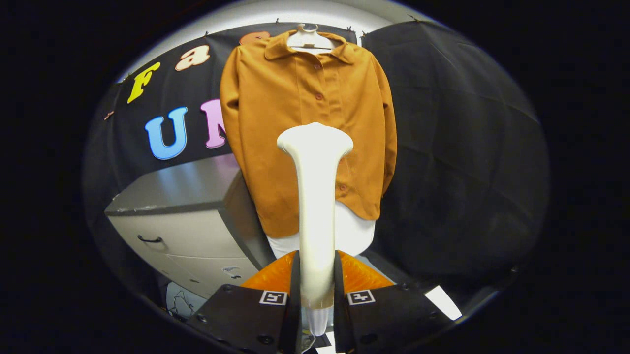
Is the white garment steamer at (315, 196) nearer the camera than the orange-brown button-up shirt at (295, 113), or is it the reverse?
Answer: the white garment steamer
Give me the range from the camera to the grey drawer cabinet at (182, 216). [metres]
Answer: 0.202 m
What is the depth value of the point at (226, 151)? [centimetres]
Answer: 79.1 cm
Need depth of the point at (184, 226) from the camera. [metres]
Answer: 0.212 m
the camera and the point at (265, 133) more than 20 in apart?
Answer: no
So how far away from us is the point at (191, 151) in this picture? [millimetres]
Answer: 685 mm
